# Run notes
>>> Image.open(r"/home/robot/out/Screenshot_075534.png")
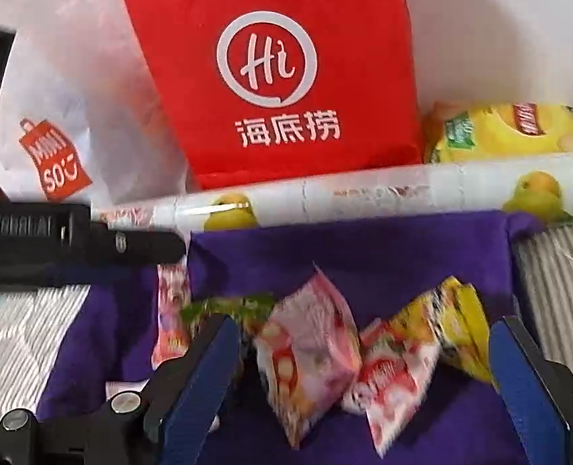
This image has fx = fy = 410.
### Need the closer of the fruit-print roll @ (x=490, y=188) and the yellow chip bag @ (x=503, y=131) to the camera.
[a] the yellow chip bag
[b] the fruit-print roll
b

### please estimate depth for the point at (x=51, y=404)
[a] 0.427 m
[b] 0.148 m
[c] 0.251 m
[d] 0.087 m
c

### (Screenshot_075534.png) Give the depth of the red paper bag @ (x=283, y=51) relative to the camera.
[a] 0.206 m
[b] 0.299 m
b

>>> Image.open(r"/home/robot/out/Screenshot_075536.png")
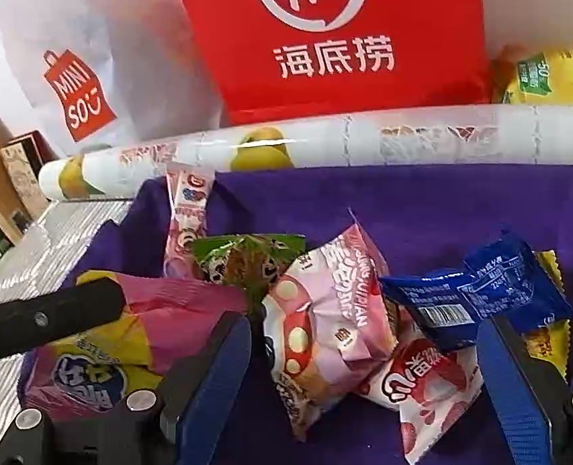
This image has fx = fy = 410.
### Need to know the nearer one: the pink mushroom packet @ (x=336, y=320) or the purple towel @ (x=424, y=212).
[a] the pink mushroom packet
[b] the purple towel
a

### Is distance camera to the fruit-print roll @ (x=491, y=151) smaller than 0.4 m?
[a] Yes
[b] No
a

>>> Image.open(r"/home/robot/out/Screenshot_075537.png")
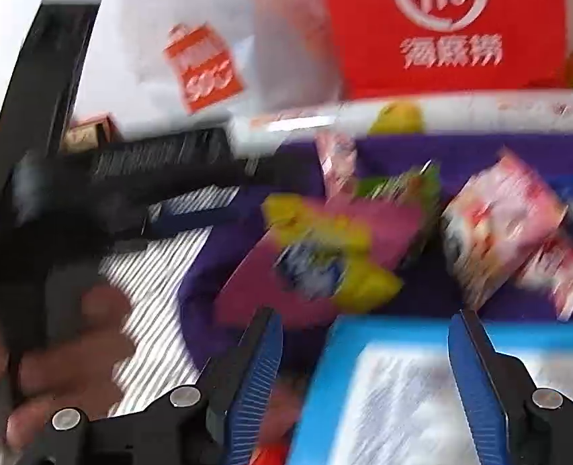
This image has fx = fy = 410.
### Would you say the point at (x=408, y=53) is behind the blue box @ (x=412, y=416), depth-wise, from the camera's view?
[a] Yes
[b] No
a

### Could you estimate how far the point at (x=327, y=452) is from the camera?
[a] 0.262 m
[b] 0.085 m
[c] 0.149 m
c

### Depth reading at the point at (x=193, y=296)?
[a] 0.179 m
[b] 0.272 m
b

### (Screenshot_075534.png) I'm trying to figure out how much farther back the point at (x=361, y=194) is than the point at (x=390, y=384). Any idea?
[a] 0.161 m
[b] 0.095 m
b

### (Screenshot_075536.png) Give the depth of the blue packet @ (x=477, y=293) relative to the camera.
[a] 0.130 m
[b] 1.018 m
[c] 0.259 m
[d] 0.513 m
a

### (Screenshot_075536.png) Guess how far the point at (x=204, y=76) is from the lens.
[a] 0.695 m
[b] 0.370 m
b

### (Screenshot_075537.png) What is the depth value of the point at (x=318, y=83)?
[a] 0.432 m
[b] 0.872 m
a

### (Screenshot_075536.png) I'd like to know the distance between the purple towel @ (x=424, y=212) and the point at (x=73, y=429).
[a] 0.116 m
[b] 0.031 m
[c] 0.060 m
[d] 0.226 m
d

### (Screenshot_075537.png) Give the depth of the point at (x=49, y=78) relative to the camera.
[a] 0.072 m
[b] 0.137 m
b

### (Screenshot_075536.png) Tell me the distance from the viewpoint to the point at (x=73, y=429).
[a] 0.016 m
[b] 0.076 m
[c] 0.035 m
b

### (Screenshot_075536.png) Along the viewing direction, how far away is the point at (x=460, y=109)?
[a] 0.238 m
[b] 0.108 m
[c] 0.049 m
a

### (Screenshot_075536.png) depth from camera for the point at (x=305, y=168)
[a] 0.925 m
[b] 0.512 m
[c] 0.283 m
c

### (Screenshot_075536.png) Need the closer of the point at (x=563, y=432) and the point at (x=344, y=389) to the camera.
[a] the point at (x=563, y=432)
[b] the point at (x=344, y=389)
a

